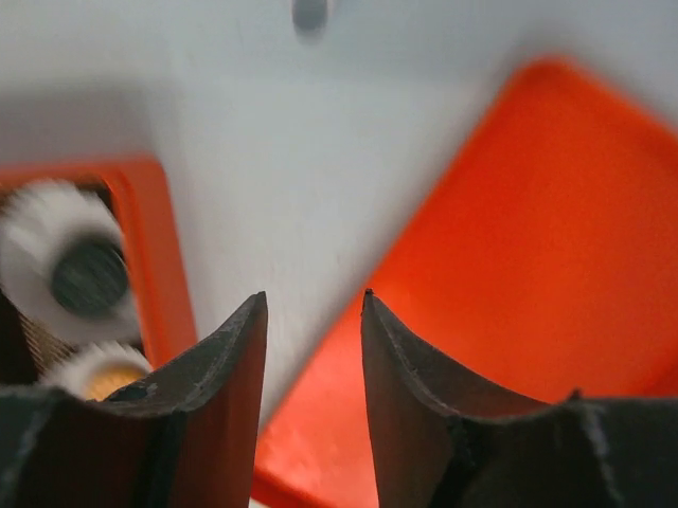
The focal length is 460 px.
**Question:** Please tell me the depth of pixel x=307, y=309 as seen from the camera. In meters, please.
**Answer:** Around 0.280 m

**Question:** Not the pixel distance, the real one: how far is pixel x=381, y=132 from pixel x=467, y=389? In meters, please.
**Answer:** Around 0.195 m

**Question:** Along the viewing direction, how far away is pixel x=339, y=116? In meters, please.
**Answer:** Around 0.248 m

**Question:** Give the depth of pixel x=32, y=352 relative to the camera. In meters, please.
**Answer:** Around 0.266 m

**Question:** depth of pixel x=118, y=57
In meters, please.
**Answer:** Around 0.235 m

**Question:** Please report the distance between the lens and pixel x=467, y=389. In meters, please.
**Answer:** Around 0.077 m

**Question:** I want to know how far pixel x=575, y=38 is from the camera. In meters, please.
**Answer:** Around 0.241 m

**Question:** Along the viewing direction, how far away is pixel x=381, y=132? In meters, please.
**Answer:** Around 0.251 m

